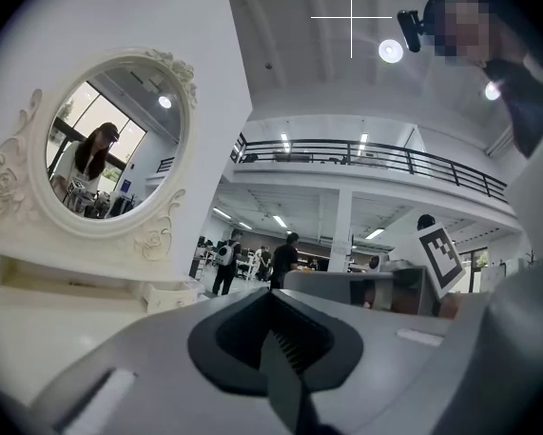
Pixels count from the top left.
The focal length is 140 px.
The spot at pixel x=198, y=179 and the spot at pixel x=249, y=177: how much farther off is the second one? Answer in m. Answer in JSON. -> {"value_m": 2.43}
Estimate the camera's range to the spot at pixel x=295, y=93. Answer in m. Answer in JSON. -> {"value_m": 3.13}
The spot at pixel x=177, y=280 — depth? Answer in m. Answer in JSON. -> {"value_m": 0.41}
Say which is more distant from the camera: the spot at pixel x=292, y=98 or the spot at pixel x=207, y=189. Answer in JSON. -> {"value": "spot at pixel x=292, y=98"}
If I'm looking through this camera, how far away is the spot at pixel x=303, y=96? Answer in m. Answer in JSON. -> {"value_m": 3.14}
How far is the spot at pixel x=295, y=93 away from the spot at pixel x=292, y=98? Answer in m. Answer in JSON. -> {"value_m": 0.16}
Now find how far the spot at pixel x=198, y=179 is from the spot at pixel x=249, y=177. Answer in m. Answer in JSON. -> {"value_m": 2.53}
